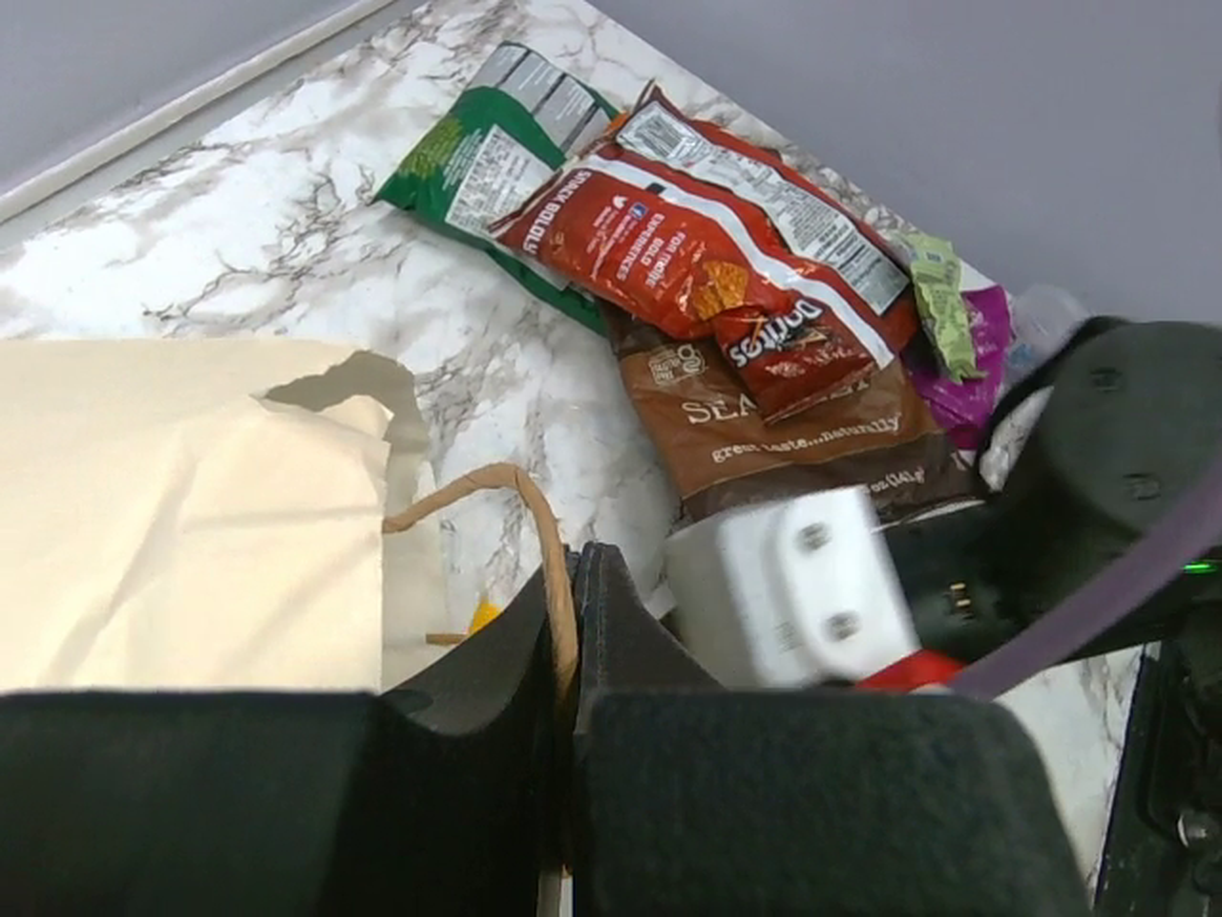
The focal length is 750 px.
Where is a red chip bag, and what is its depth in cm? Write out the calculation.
Pixel: (676, 220)
Opposite edges: (578, 159), (884, 365)
Apparent size = √((884 - 578)² + (365 - 159)²) = 369 px
True size ≈ 21.5 cm
Distance from the camera = focal length · true size / apparent size = 750 · 21.5 / 369 = 43.7 cm
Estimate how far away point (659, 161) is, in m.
0.45
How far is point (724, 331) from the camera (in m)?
0.41
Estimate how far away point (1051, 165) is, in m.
0.58
